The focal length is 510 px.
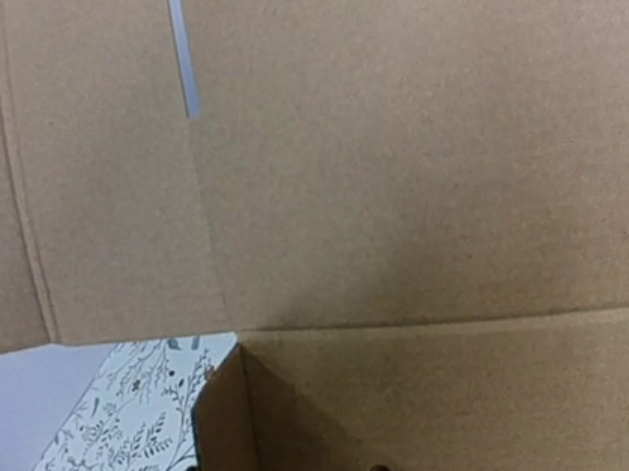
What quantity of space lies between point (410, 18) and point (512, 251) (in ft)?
0.173

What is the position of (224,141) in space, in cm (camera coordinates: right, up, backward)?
(-2.2, 2.3, -12.3)

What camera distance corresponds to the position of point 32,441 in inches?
23.11

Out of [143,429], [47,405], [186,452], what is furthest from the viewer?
[47,405]

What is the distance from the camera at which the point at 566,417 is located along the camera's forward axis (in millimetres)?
102

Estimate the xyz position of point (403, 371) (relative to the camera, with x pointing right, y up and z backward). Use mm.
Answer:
(21, -32, -118)

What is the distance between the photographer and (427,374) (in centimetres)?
11.6

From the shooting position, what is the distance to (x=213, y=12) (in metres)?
0.117

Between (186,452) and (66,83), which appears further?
(186,452)

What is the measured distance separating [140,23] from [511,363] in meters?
0.126

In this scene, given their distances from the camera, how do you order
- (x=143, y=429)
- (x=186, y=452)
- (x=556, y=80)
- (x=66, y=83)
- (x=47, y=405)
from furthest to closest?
(x=47, y=405)
(x=143, y=429)
(x=186, y=452)
(x=66, y=83)
(x=556, y=80)

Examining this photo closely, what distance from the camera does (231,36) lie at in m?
0.116

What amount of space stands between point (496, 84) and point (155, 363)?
1.644 feet

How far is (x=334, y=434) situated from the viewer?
0.124 metres

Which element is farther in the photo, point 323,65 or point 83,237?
point 83,237

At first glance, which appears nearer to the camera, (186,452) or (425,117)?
(425,117)

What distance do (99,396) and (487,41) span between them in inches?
23.83

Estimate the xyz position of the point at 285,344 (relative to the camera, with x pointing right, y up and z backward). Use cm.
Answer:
(-0.7, -2.8, -12.8)

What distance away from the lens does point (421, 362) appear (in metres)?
0.116

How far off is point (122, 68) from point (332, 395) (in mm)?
103

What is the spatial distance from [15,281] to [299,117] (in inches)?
4.12

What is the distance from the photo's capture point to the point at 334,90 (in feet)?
0.358

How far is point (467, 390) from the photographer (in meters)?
0.112
